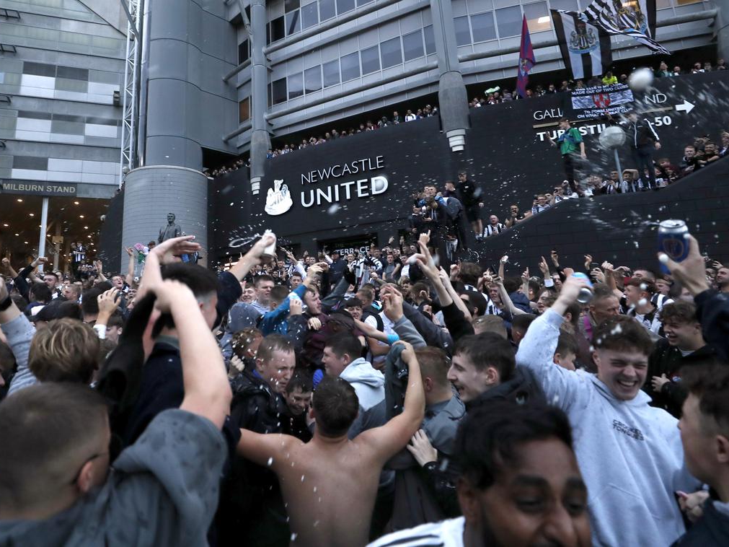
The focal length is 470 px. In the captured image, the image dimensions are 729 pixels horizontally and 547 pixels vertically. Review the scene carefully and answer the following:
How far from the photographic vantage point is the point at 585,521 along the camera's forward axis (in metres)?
1.35

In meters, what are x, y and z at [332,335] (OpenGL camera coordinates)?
(-0.29, -0.58, -4.40)

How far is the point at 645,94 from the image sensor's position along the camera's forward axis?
1914cm

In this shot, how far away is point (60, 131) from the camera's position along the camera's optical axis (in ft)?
120

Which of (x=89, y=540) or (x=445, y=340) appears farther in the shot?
(x=445, y=340)

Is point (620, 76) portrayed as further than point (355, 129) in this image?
No

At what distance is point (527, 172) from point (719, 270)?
1459 centimetres

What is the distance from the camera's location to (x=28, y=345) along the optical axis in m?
3.02

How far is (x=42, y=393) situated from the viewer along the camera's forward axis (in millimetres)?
1398

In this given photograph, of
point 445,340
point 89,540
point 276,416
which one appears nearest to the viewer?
point 89,540

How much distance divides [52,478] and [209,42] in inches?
1317

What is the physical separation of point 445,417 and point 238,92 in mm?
31621

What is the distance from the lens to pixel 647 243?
500 inches

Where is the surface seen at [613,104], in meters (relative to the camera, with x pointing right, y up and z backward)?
(10.37, 6.99, -19.22)

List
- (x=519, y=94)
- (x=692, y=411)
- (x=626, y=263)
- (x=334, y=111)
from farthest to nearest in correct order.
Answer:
1. (x=334, y=111)
2. (x=519, y=94)
3. (x=626, y=263)
4. (x=692, y=411)

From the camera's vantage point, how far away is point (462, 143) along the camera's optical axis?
2055cm

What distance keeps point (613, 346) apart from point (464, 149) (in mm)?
19065

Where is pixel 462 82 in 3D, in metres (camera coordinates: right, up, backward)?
(4.51, 8.76, -21.42)

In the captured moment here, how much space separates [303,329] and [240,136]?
89.7 ft

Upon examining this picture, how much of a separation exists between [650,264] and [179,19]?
93.6 feet

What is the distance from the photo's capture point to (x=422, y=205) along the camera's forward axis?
14326mm

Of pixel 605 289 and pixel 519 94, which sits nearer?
pixel 605 289

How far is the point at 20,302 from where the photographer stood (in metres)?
6.83
